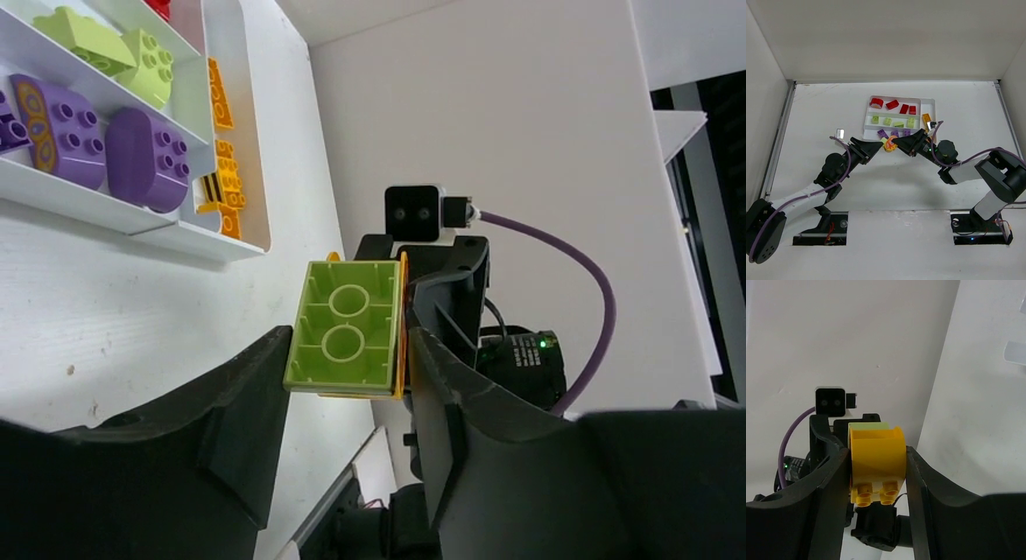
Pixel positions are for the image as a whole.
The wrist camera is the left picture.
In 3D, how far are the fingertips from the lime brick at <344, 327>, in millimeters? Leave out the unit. 6
